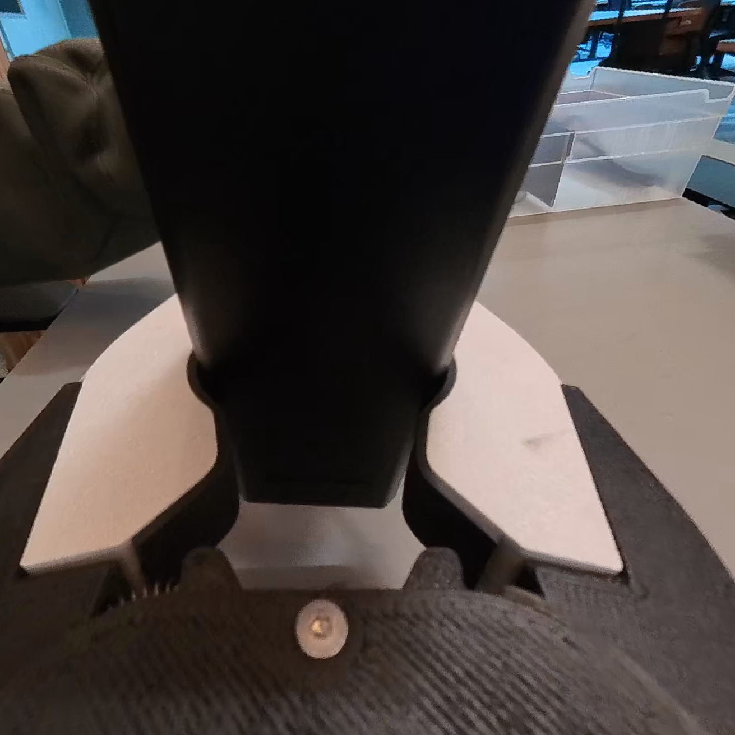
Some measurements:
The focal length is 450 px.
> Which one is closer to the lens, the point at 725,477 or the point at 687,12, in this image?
point at 725,477
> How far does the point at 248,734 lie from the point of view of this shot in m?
0.046
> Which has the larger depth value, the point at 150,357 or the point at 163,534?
point at 150,357
